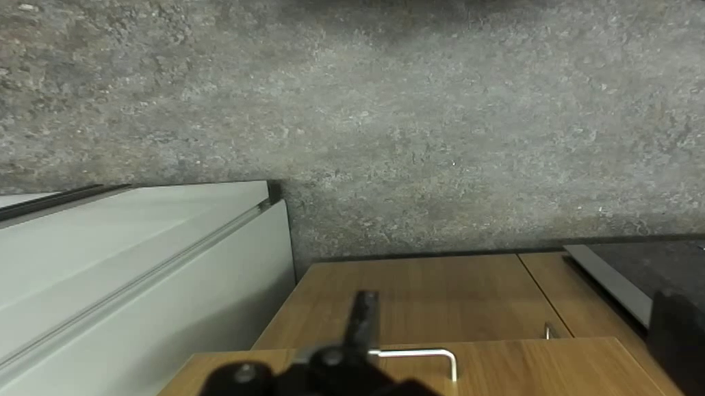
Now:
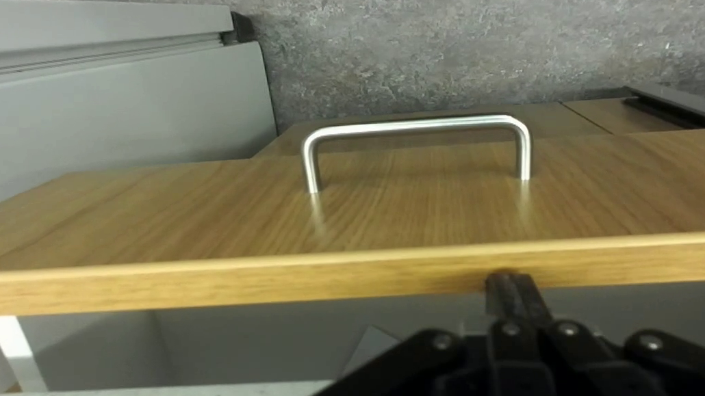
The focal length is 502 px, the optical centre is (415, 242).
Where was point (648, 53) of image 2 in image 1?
[586, 214]
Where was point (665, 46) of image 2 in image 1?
[599, 209]
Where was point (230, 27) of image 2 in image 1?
[266, 196]
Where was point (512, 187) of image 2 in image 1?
[446, 385]
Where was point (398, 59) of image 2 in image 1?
[392, 214]
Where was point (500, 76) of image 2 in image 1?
[472, 227]
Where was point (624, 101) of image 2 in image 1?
[562, 256]
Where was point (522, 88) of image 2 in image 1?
[489, 237]
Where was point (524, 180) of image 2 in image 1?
[453, 381]
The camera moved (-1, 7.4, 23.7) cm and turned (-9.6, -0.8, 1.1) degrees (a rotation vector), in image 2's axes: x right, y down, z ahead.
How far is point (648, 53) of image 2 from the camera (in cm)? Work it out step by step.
Match in image 1: (586, 214)
Lens distortion: small
With the camera's turn undone = (586, 214) rotated by (9.6, 0.8, -1.1) degrees = (597, 124)
Disparity in y = 124 - 53 = 71 px
Pixels from centre = 124 - 242 = -118 px
Depth = (focal length * move down - pixels from centre * move ahead) / disparity = (502 * 7.4 - (-118) * 23.7) / 71 = (3714.8 - (-2796.6)) / 71 = 6511.4 / 71 = 91.7 cm
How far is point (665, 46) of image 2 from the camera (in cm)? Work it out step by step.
Match in image 1: (599, 209)
Lens distortion: small
With the camera's turn undone = (599, 209) rotated by (9.6, 0.8, -1.1) degrees = (610, 119)
Disparity in y = 119 - 46 = 73 px
Pixels from centre = 119 - 242 = -123 px
Depth = (focal length * move down - pixels from centre * move ahead) / disparity = (502 * 7.4 - (-123) * 23.7) / 73 = (3714.8 - (-2915.1)) / 73 = 6629.9 / 73 = 90.8 cm
